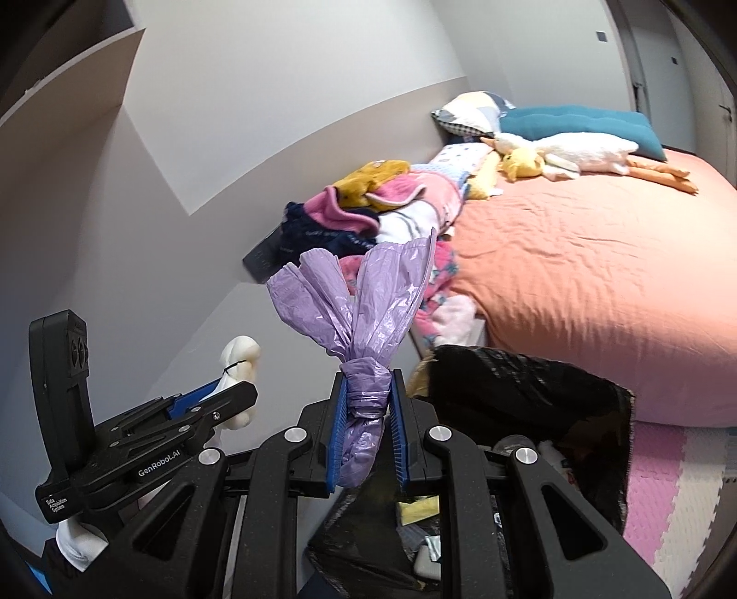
Does the photo show an orange bed?
yes
Please estimate how far the knotted purple bag at 364,323 lies from the spot at 426,356. (in inches)
approx. 12.7 inches
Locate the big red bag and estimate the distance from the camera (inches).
big red bag not found
Give a pixel on the black liner, and its distance along the optical axis in inches.
530,392, 13.2 inches
how far is it the spot at 237,435 to the spot at 377,414
(in inches)
approx. 12.1 inches
